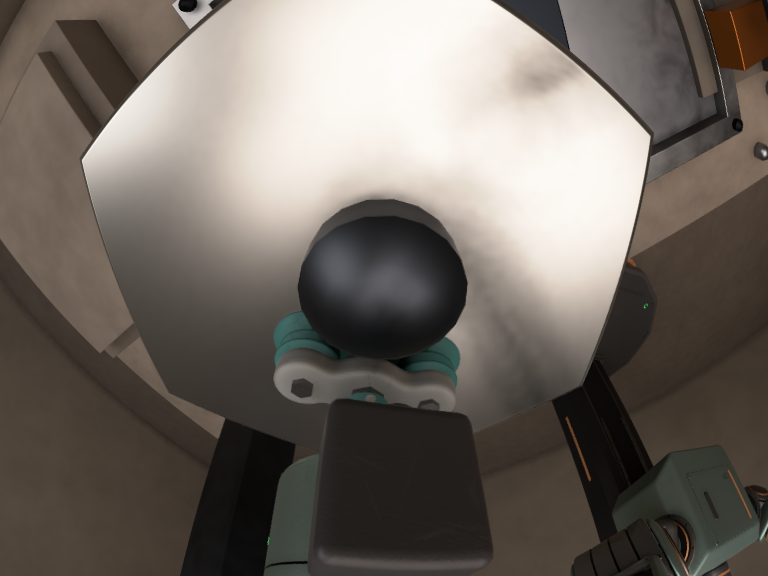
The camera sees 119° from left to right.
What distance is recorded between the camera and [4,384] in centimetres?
105.2

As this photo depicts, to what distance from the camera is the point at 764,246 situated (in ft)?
3.670

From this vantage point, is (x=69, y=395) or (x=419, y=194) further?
(x=69, y=395)

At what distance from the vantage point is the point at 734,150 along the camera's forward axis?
41.8 cm

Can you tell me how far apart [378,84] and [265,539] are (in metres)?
0.337

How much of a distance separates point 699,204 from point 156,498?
8.323 ft

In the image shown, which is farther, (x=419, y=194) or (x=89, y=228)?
(x=89, y=228)

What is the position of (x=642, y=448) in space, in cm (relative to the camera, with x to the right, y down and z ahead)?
(71.7, 44.5, 77.8)

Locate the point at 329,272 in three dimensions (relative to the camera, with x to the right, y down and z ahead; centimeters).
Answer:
(-1.6, -0.4, 10.6)

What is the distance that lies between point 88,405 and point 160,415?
432mm

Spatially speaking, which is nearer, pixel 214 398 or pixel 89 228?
pixel 214 398

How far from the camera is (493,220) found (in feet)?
0.402

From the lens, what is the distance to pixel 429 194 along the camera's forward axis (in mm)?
118

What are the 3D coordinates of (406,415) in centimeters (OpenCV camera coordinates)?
(0.5, 2.6, 7.3)

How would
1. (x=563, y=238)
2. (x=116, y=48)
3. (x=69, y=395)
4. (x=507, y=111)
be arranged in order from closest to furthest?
(x=507, y=111)
(x=563, y=238)
(x=116, y=48)
(x=69, y=395)

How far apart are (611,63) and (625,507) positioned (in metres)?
0.802

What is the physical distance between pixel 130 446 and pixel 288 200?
223.5 cm

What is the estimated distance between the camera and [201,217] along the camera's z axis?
12.0 centimetres

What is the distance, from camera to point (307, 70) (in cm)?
9.6

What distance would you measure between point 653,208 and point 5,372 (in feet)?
8.002

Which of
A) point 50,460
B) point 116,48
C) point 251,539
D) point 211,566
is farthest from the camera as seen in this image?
point 50,460

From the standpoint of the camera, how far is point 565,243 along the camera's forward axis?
5.00 inches

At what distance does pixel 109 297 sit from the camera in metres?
0.443
